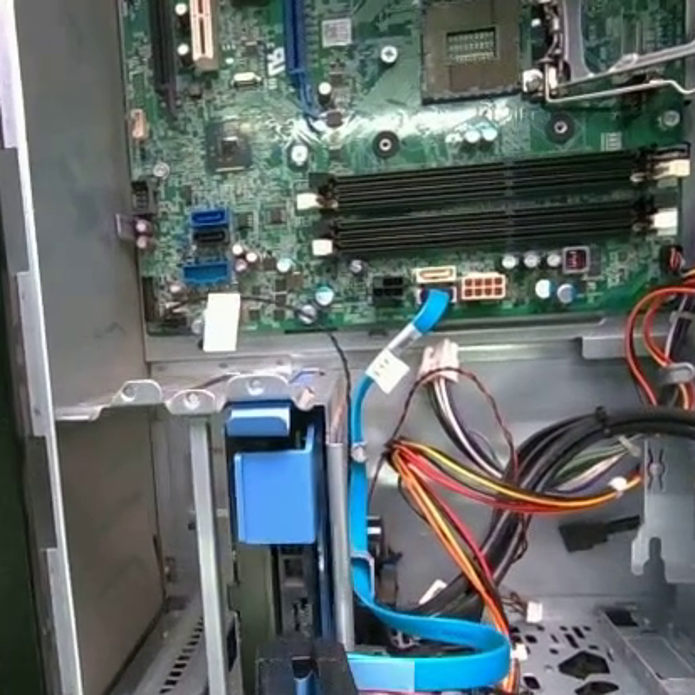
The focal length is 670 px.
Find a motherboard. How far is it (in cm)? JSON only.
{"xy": [341, 158], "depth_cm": 30.4}
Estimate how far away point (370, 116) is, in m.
0.300
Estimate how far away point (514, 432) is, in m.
0.319
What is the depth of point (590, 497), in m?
0.255
